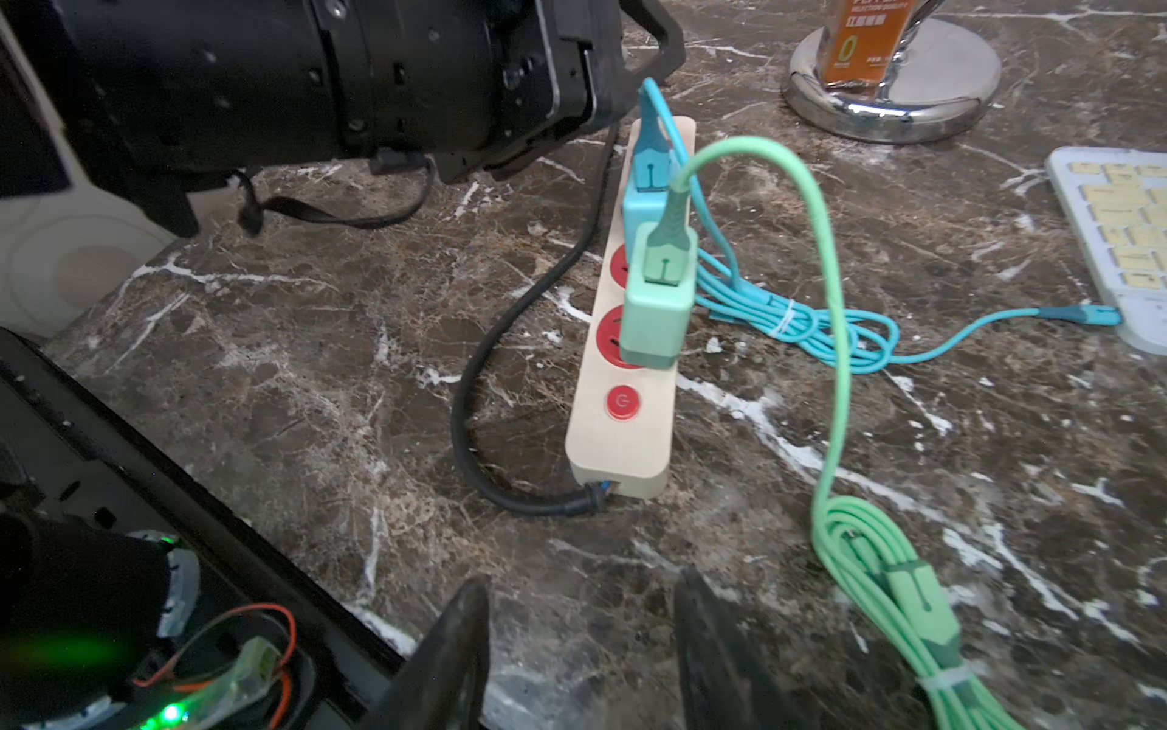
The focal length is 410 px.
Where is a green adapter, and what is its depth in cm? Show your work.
Position in the image: (662, 267)
Edges: (628, 273), (695, 283)
Size in the image = √((695 − 628)² + (283 − 273)²) = 68 px
Physical size ≈ 2.5 cm
Depth = focal length × physical size ÷ size in the image = 410 × 2.5 ÷ 68 = 15.1 cm
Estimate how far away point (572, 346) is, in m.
0.240
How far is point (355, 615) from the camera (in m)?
0.183
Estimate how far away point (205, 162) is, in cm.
10.6
